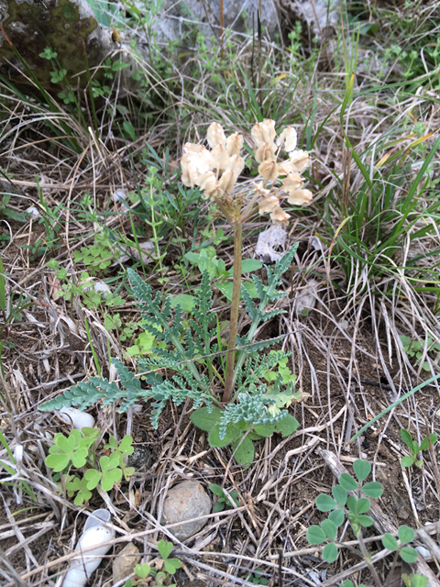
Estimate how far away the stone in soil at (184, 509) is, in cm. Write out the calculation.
Opposite edges: (162, 521), (202, 486)
Real span ≈ 3.3 cm
Span in the image = sqrt((202 - 162)^2 + (521 - 486)^2) = 53 px
Focal length ≈ 440 px
Distance from the camera = focal length * real span / span in the image = 440 * 3.3 / 53 = 27.4 cm
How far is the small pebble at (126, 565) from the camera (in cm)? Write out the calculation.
Opposite edges: (138, 550), (113, 580)
Real span ≈ 2.2 cm
Span in the image = sqrt((138 - 113)^2 + (580 - 550)^2) = 39 px
Distance from the camera = focal length * real span / span in the image = 440 * 2.2 / 39 = 24.8 cm
